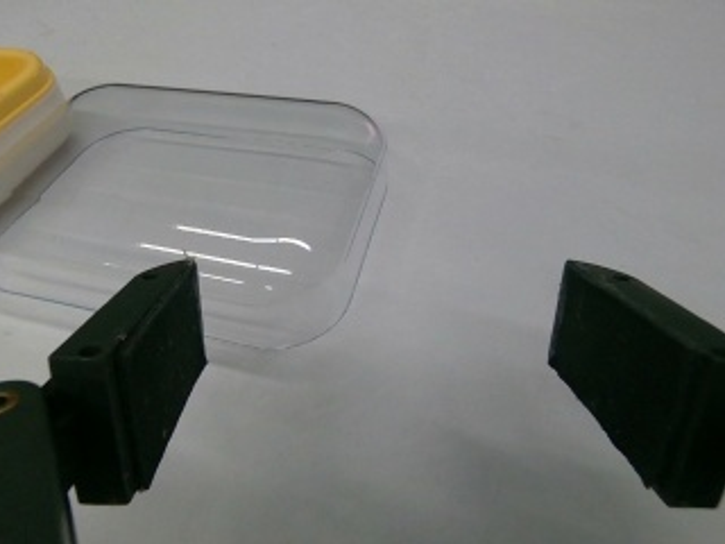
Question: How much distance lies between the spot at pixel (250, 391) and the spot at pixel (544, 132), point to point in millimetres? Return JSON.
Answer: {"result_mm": 155}

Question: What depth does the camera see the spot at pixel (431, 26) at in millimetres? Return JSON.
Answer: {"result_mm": 272}

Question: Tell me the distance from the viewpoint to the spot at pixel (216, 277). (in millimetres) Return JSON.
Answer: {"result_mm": 155}

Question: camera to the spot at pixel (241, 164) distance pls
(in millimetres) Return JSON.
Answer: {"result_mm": 193}

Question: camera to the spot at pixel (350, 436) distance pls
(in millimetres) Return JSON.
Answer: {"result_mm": 122}

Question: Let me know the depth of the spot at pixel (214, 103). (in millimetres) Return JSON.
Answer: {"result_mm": 223}

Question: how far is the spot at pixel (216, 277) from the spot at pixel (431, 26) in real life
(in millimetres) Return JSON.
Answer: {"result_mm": 199}

